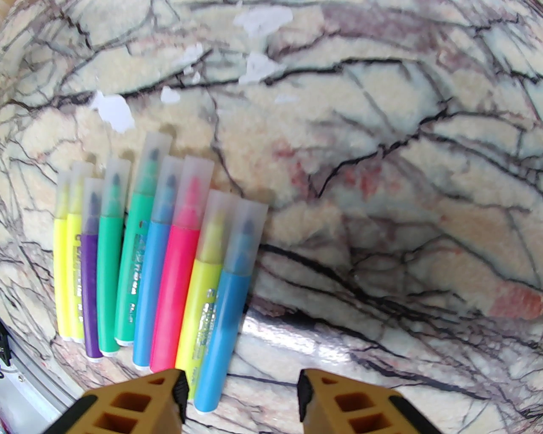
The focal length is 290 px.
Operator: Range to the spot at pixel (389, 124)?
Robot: 4.8 in
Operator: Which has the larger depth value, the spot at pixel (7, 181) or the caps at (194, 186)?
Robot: the spot at pixel (7, 181)
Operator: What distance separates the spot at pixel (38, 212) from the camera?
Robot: 7.7 in
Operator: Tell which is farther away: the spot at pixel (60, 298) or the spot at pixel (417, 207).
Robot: the spot at pixel (60, 298)
